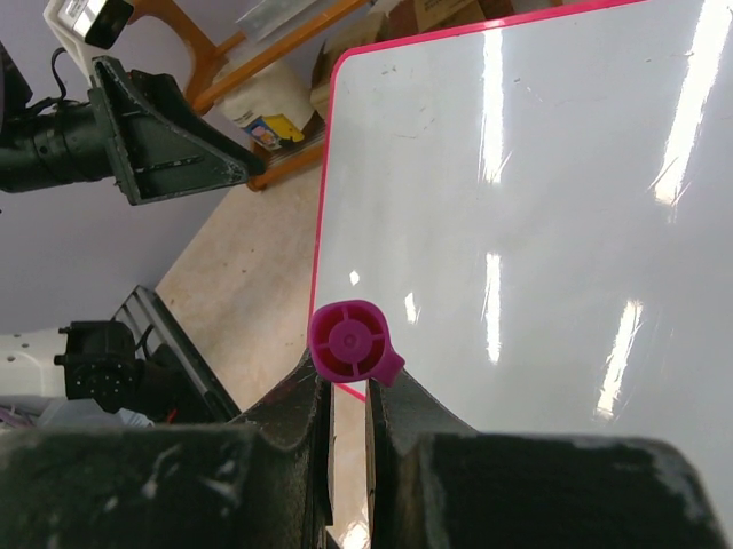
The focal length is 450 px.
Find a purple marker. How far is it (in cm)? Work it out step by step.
Location: (349, 343)
Opposite edges: (308, 343), (389, 343)
Span in pixels = 389 - 308 = 81 px
Real span: about 1.8 cm
Distance = focal length * real span / span in pixels = 450 * 1.8 / 81 = 10.0 cm
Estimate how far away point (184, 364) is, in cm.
61.3
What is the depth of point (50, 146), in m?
0.33
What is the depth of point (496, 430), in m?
0.30
